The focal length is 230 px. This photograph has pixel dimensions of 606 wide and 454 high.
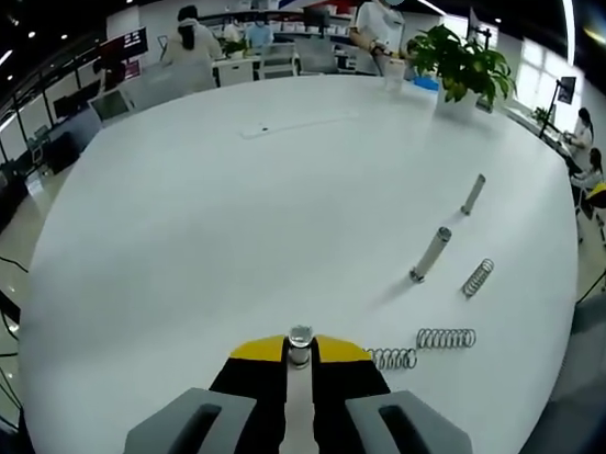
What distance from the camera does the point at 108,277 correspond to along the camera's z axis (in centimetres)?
17.6

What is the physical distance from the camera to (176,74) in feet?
2.66

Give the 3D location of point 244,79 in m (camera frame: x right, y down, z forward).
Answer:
(-0.689, -1.737, 2.278)

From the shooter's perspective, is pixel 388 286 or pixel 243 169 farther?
pixel 243 169

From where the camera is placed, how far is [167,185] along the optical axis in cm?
28.6

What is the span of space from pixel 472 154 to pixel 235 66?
8.805ft

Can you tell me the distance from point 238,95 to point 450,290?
74.5 cm

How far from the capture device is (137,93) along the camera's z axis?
27.72 inches

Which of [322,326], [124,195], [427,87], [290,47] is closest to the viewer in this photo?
[322,326]

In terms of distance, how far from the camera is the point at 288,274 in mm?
192

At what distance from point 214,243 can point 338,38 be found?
579.1 centimetres

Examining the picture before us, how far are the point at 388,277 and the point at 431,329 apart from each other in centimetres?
6.0

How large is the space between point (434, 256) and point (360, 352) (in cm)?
11.2

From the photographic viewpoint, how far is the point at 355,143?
0.37 metres

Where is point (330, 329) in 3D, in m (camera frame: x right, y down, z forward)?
(0.020, 0.075, 0.158)

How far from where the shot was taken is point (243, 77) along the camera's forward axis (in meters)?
2.25

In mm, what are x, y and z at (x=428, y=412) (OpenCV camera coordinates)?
(37, 54, 44)

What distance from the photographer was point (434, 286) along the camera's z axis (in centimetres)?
18.1

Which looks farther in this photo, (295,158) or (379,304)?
(295,158)

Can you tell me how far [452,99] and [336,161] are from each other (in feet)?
1.88

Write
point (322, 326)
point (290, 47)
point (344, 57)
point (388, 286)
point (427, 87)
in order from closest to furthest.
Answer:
point (322, 326) → point (388, 286) → point (427, 87) → point (290, 47) → point (344, 57)

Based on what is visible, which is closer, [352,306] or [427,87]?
[352,306]

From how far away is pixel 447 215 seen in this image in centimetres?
24.9
